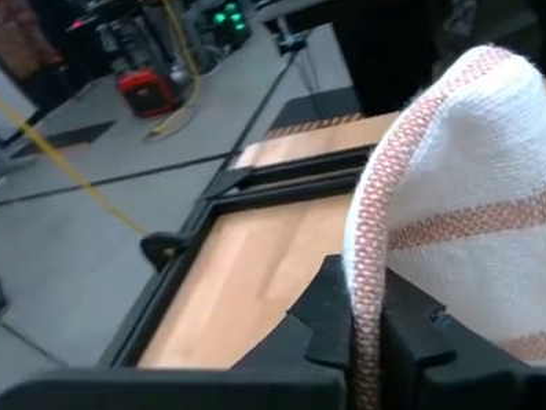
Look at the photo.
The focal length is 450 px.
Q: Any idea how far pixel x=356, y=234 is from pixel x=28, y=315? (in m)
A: 2.82m
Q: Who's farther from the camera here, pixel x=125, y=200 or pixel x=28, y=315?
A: Pixel x=125, y=200
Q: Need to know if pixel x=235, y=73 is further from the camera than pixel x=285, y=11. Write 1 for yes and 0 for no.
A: 1
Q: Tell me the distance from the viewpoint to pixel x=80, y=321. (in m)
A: 2.27m
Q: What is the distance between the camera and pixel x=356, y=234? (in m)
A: 0.09m
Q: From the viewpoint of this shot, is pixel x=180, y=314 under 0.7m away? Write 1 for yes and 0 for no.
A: 1
